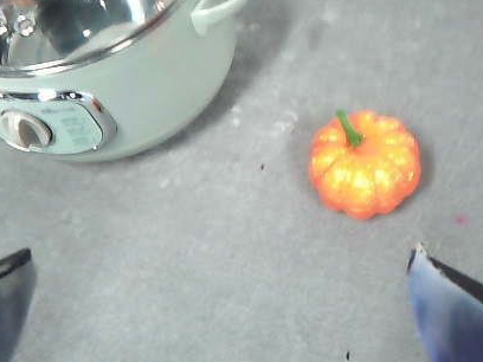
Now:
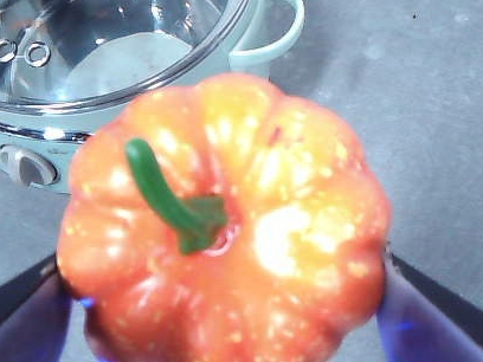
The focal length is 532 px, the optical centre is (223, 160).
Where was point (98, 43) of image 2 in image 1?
[86, 35]
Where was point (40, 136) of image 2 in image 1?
[35, 98]
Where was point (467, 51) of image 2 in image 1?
[412, 6]
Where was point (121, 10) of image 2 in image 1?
[102, 2]
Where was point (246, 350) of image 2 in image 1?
moved
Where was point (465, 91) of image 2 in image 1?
[413, 40]
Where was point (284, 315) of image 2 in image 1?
moved
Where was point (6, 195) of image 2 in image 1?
[12, 171]
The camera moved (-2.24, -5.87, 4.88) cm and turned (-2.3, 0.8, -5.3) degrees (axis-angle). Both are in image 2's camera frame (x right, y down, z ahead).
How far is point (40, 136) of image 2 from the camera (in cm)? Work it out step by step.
Match in image 1: (35, 98)
Lens distortion: small
With the camera's turn undone = (35, 98) rotated by (2.3, -0.8, 5.3) degrees = (33, 58)
Disparity in y = 58 - 136 = -78 px
Pixels from centre = 58 - 160 = -102 px
Depth = (focal length · move down - pixels from centre · move ahead) / disparity = (532 · (-5.87) - (-102) · 4.88) / (-78) = (-3122.84 - (-497.76)) / (-78) = -2625.08 / (-78) = 33.7 cm
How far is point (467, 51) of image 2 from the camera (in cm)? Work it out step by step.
Match in image 1: (412, 6)
Lens distortion: small
With the camera's turn undone = (412, 6) rotated by (2.3, -0.8, 5.3) degrees = (420, 1)
Disparity in y = 1 - 51 = -50 px
Pixels from centre = 1 - 160 = -159 px
Depth = (focal length · move down - pixels from centre · move ahead) / disparity = (532 · (-5.87) - (-159) · 4.88) / (-50) = (-3122.84 - (-775.92)) / (-50) = -2346.92 / (-50) = 46.9 cm
